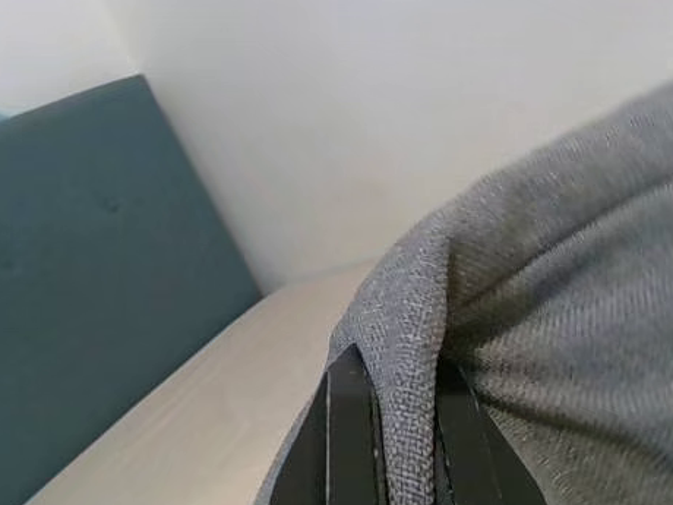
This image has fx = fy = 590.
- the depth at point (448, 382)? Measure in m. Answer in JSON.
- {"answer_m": 0.09}
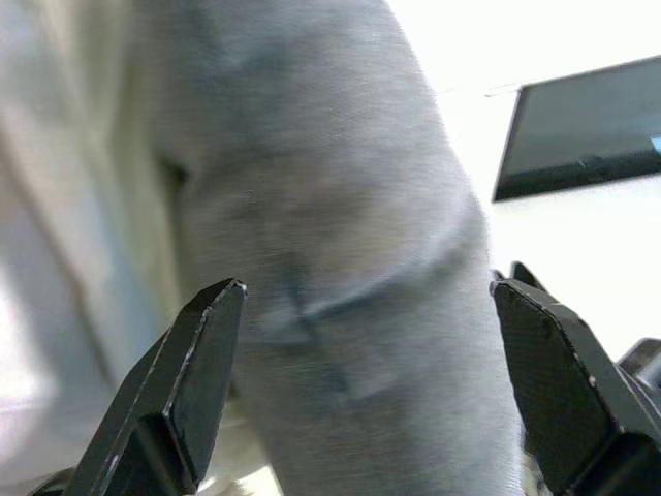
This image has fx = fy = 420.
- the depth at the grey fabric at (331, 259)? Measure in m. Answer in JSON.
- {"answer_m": 0.11}
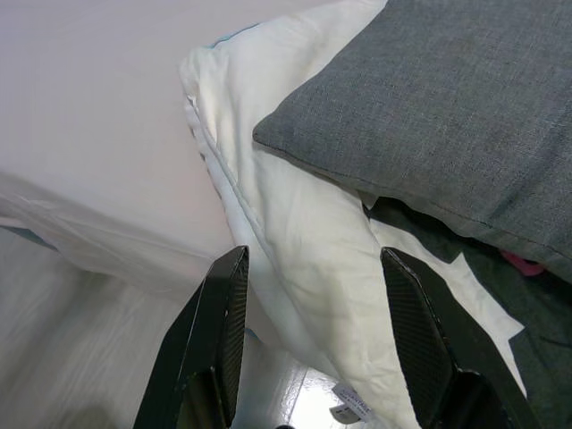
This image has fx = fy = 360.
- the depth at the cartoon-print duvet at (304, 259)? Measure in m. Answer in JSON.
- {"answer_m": 0.26}
